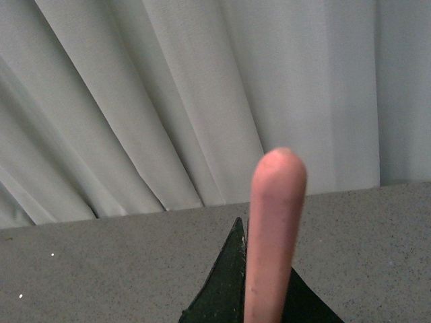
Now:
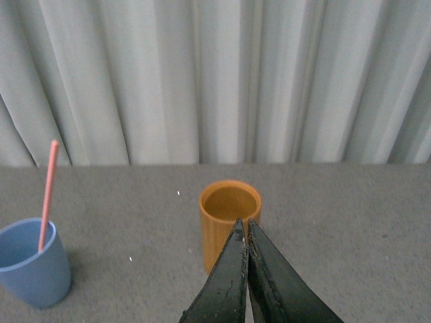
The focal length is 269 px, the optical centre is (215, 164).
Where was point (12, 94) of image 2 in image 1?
[131, 139]
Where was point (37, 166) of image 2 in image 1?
[166, 211]
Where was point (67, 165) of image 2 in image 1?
[198, 206]
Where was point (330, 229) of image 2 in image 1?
out of view
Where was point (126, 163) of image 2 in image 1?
hidden
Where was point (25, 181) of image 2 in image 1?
[160, 234]
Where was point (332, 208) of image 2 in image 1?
out of view
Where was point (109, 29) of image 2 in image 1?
[236, 17]
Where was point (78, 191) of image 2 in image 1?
hidden
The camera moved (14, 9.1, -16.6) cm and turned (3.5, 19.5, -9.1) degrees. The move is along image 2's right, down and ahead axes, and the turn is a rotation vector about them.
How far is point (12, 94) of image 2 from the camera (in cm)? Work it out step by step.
In image 1: (131, 139)
Lens distortion: small
Corrected for the turn = (131, 139) rotated by (-3.5, -19.5, 9.1) degrees = (20, 129)
Disparity in y = 129 - 94 = 35 px
Pixels from centre = 129 - 164 = -35 px
Depth = (focal length * move down - pixels from centre * move ahead) / disparity = (269 * 9.1 - (-35) * (-16.6)) / 35 = (2447.9 - 581) / 35 = 1866.9 / 35 = 53.3 cm
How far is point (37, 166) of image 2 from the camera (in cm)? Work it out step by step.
In image 1: (166, 211)
Lens distortion: small
Corrected for the turn = (166, 211) rotated by (-3.5, -19.5, 9.1) degrees = (50, 218)
Disparity in y = 218 - 166 = 52 px
Pixels from centre = 218 - 164 = 54 px
Depth = (focal length * move down - pixels from centre * move ahead) / disparity = (269 * 9.1 - 54 * (-16.6)) / 52 = (2447.9 - (-896.4)) / 52 = 3344.3 / 52 = 64.3 cm
